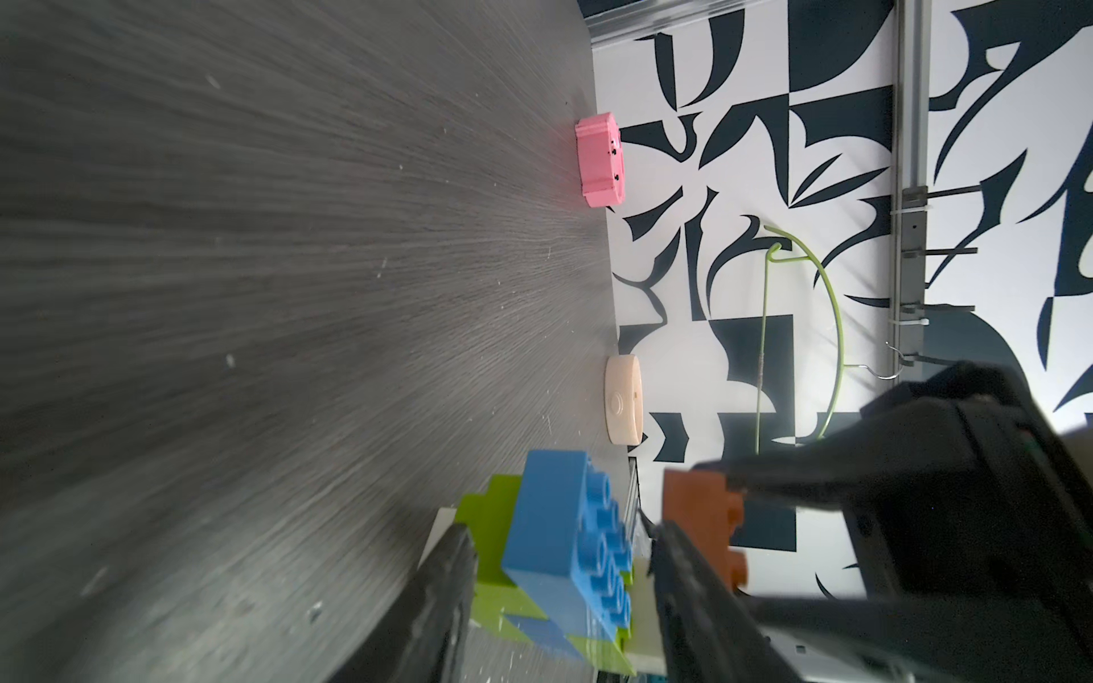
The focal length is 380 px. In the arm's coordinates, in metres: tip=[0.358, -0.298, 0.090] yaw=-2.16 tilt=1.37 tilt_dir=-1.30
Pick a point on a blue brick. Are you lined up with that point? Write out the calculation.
Blue brick: at (567, 548)
Spot straight below the gripper: (557, 544)
Offset right in the image ≈ -0.004 m
Offset up in the image ≈ 0.000 m
Image right, in the arm's axes = (cos(yaw), sin(yaw)) = (cos(-2.16), sin(-2.16)) = (-0.556, -0.831)
Image up, in the arm's axes = (-sin(yaw), cos(yaw)) = (0.831, -0.556)
Move = offset right · image right + offset up · image up = -0.004 · (-0.556, -0.831) + 0.000 · (0.831, -0.556) = (0.002, 0.003) m
New position = tip + move = (0.358, -0.298) + (0.002, 0.003) = (0.360, -0.295) m
Distance to move = √(0.002² + 0.003²) = 0.004 m
Lined up (within 0.02 m)? 0.004 < 0.02, so yes
